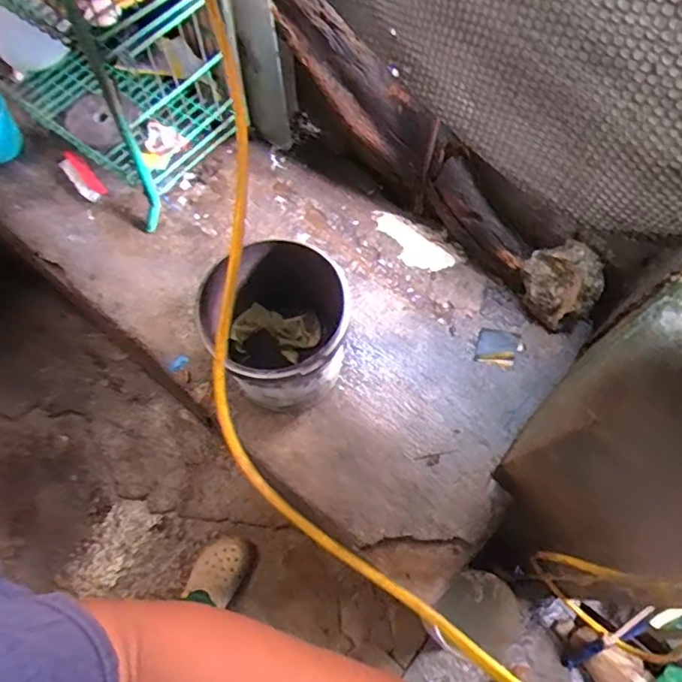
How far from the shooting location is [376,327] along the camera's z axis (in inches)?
42.88

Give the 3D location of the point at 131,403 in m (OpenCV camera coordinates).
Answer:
(-0.597, 0.178, 1.631)

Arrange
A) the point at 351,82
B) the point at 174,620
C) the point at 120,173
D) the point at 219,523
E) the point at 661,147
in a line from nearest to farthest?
the point at 174,620 → the point at 661,147 → the point at 351,82 → the point at 120,173 → the point at 219,523

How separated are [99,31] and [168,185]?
0.377m

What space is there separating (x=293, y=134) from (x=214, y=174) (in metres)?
0.196

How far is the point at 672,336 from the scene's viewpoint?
69.9cm

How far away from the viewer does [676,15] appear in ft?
1.314

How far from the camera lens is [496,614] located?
3.809ft

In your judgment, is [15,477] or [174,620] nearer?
[174,620]

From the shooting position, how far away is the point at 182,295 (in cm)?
113.9

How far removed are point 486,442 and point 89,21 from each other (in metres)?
0.903

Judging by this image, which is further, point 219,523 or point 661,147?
point 219,523

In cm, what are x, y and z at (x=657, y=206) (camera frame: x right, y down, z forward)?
(31.9, -13.6, 57.8)

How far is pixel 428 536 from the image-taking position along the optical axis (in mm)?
950

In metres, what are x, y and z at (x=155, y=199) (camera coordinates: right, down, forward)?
(-0.368, -0.280, 1.134)

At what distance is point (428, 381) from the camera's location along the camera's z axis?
1.050 m

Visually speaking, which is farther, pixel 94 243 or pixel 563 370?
pixel 94 243

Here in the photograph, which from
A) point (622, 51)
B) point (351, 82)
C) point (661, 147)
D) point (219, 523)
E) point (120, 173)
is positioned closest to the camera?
point (622, 51)

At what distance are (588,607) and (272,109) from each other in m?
1.328

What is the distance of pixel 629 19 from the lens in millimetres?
431

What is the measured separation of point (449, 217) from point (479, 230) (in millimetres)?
76

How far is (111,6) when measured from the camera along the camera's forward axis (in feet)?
2.746

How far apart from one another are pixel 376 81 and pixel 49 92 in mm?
804
